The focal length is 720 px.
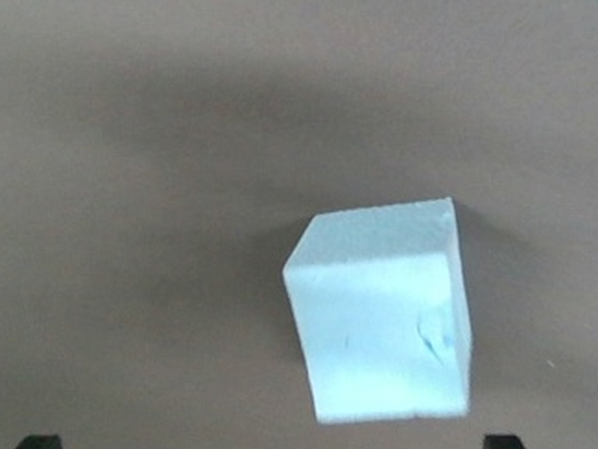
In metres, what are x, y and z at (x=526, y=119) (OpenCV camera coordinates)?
(0.085, -0.039, 0.265)

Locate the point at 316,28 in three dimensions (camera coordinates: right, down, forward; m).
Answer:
(0.007, -0.075, 0.271)

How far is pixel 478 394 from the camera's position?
1.010 feet

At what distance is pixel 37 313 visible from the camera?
346 millimetres

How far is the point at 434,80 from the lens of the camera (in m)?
0.27

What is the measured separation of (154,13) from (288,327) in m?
0.14

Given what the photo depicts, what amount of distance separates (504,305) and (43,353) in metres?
0.22

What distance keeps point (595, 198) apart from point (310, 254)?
0.389 feet

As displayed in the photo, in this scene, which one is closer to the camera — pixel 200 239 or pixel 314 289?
pixel 314 289

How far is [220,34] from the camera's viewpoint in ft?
0.92

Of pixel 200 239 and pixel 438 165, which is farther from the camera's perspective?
pixel 200 239

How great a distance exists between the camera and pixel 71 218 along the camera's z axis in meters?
0.32

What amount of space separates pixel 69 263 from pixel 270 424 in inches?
4.72

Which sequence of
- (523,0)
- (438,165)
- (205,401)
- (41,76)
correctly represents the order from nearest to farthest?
1. (523,0)
2. (438,165)
3. (41,76)
4. (205,401)

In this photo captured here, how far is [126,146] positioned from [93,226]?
43mm

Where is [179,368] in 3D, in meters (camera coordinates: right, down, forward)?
(-0.056, 0.068, 0.338)

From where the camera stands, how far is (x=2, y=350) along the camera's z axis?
1.177 ft

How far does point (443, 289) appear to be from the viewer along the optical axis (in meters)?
0.20

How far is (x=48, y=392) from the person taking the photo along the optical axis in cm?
36.1

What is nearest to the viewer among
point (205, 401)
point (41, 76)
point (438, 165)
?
point (438, 165)

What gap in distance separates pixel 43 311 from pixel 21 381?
0.149ft

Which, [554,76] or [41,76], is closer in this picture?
[554,76]

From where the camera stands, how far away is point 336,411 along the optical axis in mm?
222
